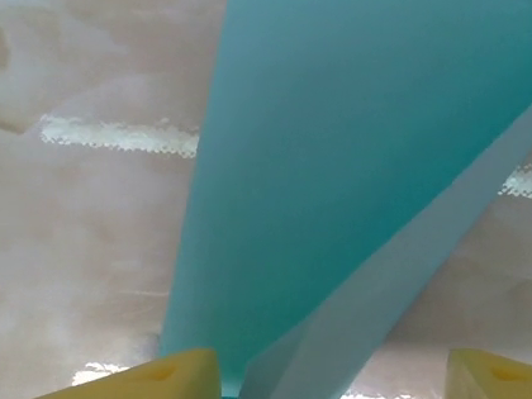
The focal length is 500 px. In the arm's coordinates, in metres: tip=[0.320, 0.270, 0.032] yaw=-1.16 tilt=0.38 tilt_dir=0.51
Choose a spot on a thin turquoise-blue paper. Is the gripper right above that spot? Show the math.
Thin turquoise-blue paper: pixel (385, 89)
Spot straight below the gripper: (336, 331)
Error right in the image ≈ 0.011 m
Error up in the image ≈ 0.054 m
Image right, in the arm's axes = (cos(yaw), sin(yaw)) = (cos(-1.16), sin(-1.16)) = (0.399, -0.917)
Image up, in the arm's axes = (-sin(yaw), cos(yaw)) = (0.917, 0.399)
Move = error right × image right + error up × image up = 0.011 × (0.399, -0.917) + 0.054 × (0.917, 0.399) = (0.054, 0.011) m
New position = tip + move = (0.320, 0.270) + (0.054, 0.011) = (0.374, 0.281) m
Distance to move = √(0.054² + 0.011²) = 0.055 m
Lined up (within 0.02 m)? 0.055 ≥ 0.02, so no
